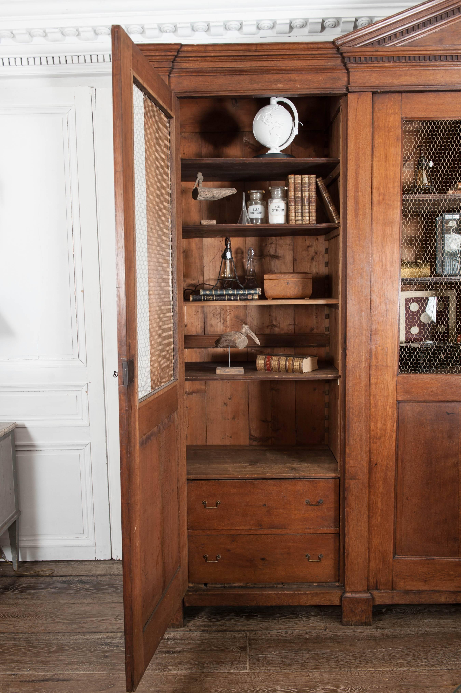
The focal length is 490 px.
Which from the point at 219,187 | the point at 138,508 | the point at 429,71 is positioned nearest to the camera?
the point at 138,508

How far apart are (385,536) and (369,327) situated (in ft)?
3.09

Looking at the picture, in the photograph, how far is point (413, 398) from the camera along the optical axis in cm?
215

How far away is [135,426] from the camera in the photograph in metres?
1.61

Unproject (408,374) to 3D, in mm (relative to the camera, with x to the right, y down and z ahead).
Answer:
(783, 122, 2152)

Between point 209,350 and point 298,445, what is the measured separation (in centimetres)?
70

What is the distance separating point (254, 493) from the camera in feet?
7.32

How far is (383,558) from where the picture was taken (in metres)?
2.21

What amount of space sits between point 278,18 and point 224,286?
1.31m

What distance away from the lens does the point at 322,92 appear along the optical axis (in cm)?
207

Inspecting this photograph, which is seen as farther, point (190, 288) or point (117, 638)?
point (190, 288)

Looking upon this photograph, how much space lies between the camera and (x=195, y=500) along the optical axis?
88.5 inches

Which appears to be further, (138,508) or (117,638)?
(117,638)

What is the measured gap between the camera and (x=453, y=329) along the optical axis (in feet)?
7.02

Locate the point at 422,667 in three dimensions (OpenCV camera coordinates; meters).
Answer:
(0.76, 1.27, 1.94)

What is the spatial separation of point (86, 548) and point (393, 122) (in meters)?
2.69

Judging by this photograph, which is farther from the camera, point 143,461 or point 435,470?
point 435,470

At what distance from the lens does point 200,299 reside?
7.52 ft

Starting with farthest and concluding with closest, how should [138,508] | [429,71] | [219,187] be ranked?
[219,187]
[429,71]
[138,508]

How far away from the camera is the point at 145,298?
1.77 meters

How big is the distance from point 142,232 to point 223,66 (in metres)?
0.89

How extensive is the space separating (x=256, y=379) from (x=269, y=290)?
1.52 feet

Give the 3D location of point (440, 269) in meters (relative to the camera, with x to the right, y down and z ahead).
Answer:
(0.91, -0.33, 2.12)
